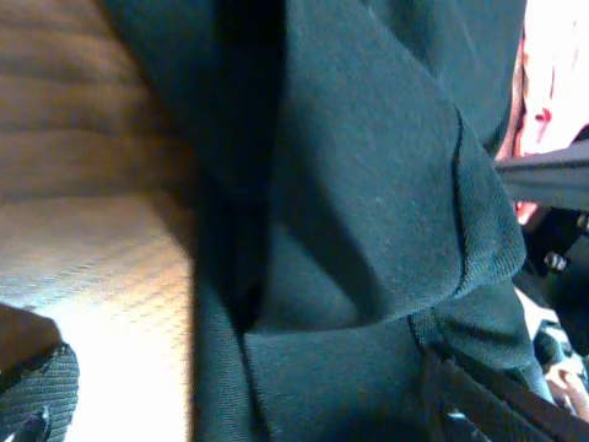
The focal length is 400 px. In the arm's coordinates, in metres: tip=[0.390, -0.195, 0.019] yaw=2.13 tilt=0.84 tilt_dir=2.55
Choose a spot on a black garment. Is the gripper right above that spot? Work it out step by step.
Black garment: pixel (338, 98)
Going straight down, the gripper lands at: (160, 323)
Offset right in the picture ≈ 0.021 m
Offset up in the picture ≈ 0.062 m
Picture right, in the arm's axes = (cos(yaw), sin(yaw)) = (cos(2.13), sin(2.13)) = (-0.531, 0.848)
Picture up, in the arm's axes = (-sin(yaw), cos(yaw)) = (-0.848, -0.531)
Move = offset right × picture right + offset up × picture up = 0.021 × (-0.531, 0.848) + 0.062 × (-0.848, -0.531) = (-0.064, -0.015) m
Target = tip + move = (0.390, -0.195) + (-0.064, -0.015) = (0.326, -0.210) m
Length of the move = √((-0.064)² + (-0.015)²) = 0.066 m
Lined up (within 0.02 m)? 0.066 ≥ 0.02, so no
